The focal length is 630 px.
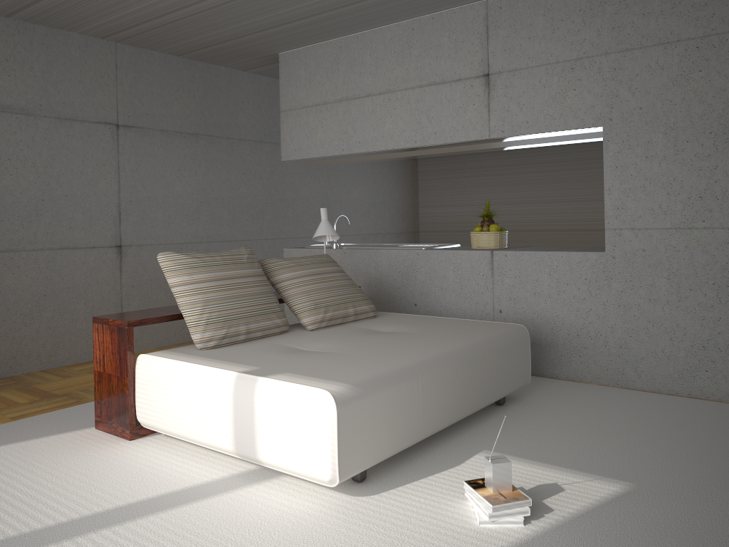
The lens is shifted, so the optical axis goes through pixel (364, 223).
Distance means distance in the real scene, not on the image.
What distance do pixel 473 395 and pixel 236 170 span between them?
4.63 m

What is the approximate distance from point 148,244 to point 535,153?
570cm

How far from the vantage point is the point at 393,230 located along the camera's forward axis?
33.0 ft

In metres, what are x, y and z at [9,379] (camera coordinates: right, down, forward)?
(-3.03, 1.34, 5.37)

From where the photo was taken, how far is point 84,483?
315 cm

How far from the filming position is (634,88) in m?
4.62

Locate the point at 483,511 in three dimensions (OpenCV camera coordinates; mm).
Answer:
(503, 1218, 2656)

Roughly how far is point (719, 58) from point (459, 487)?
3.33 meters

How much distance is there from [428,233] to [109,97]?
5785mm

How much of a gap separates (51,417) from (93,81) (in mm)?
3328

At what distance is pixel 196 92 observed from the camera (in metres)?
7.09

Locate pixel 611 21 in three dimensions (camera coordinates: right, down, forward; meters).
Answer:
(1.85, -1.51, 4.71)

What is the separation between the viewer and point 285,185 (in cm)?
818

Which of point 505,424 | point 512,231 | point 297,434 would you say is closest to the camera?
point 297,434

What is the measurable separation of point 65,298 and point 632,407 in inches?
194

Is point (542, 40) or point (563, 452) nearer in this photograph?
point (563, 452)

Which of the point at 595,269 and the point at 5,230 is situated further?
the point at 5,230

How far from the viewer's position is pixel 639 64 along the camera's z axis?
459cm

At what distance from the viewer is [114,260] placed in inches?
248

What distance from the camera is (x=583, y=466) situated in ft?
10.6

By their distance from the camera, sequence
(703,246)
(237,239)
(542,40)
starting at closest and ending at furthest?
(703,246) → (542,40) → (237,239)

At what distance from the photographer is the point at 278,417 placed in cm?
301

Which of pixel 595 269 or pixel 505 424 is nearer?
pixel 505 424
